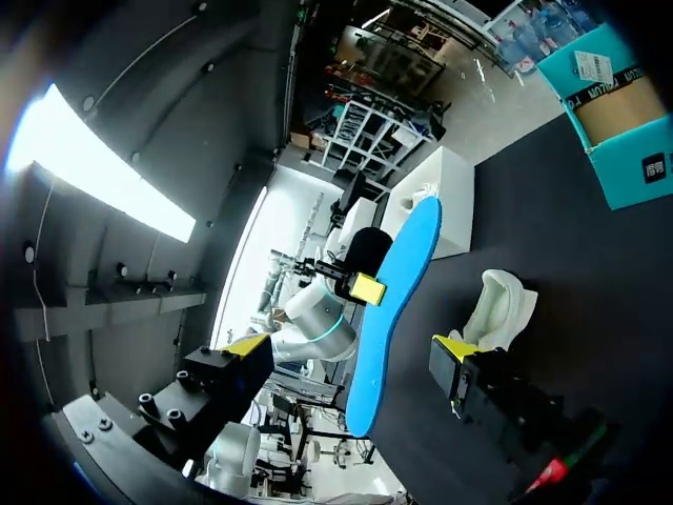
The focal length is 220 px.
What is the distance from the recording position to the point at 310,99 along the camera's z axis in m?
2.800

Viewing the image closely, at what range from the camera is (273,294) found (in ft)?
5.336

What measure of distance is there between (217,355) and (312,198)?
16.633 feet

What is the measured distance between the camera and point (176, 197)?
2509 mm

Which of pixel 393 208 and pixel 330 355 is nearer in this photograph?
pixel 330 355

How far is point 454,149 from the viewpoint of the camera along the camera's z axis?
222.7 cm

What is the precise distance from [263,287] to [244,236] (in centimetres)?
333.5

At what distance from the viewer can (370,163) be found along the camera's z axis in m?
4.766

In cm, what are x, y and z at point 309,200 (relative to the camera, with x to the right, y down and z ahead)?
(-97.1, -133.0, 484.3)

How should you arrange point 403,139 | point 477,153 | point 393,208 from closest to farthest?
point 393,208
point 477,153
point 403,139

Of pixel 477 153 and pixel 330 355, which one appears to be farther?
pixel 477 153

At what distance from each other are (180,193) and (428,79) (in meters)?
5.274

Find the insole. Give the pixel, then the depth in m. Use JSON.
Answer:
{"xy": [394, 305], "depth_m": 0.182}

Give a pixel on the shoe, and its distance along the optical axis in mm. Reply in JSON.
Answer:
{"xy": [500, 305], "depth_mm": 346}

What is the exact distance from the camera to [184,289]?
10.902ft

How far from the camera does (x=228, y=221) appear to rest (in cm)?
429.7

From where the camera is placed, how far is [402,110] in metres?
2.747

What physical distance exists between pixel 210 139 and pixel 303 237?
2.528 m

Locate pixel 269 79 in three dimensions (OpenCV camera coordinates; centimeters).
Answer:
(-145.8, -316.5, 273.0)
